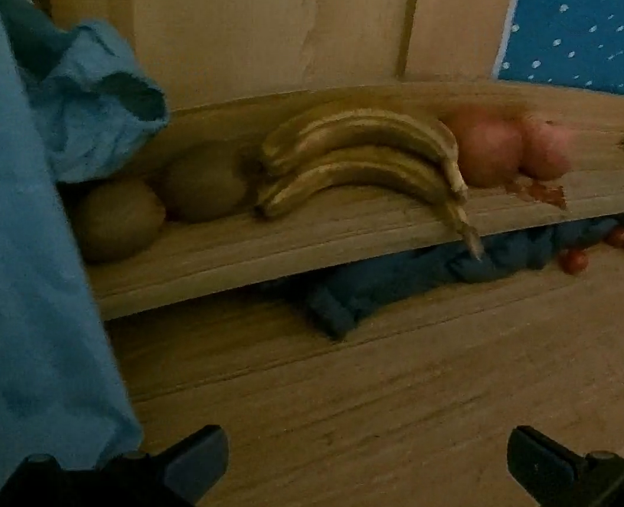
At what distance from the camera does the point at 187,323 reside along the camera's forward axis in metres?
0.32

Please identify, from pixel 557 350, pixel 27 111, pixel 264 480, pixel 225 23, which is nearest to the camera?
pixel 27 111

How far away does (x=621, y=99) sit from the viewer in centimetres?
39.5

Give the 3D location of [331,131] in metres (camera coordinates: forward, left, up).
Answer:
(0.292, -0.012, 0.084)

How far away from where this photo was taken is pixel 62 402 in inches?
8.48

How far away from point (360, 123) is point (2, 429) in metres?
0.29

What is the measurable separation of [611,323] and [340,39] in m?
0.33

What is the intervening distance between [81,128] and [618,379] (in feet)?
1.39

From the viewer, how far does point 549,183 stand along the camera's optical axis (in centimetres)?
35.8

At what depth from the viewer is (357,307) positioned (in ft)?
0.99

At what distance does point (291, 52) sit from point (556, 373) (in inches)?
12.48

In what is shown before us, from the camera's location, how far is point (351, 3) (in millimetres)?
291

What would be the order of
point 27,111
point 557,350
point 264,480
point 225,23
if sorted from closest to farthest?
point 27,111, point 264,480, point 225,23, point 557,350

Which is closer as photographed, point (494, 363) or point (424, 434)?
point (424, 434)

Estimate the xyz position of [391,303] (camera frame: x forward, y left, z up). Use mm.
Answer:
(338, -62, -39)

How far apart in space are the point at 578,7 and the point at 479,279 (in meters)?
0.29

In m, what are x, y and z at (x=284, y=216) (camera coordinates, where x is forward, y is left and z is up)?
(0.306, 0.019, 0.026)

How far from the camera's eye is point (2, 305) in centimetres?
18.7

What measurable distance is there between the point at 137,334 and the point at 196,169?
133mm

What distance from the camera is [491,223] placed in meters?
0.32

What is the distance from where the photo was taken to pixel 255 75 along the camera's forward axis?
31.2 cm

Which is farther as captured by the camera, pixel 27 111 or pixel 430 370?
pixel 430 370

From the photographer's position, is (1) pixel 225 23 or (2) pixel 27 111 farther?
(1) pixel 225 23
